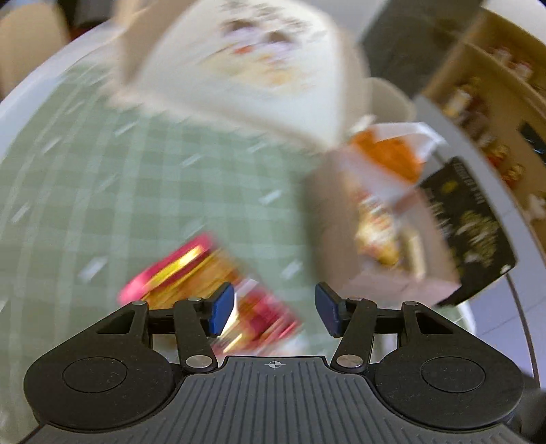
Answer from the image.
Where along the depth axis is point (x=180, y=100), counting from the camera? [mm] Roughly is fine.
342
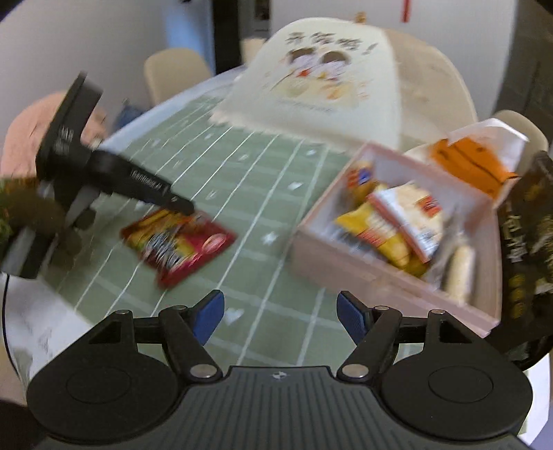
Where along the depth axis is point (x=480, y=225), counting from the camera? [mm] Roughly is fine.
272
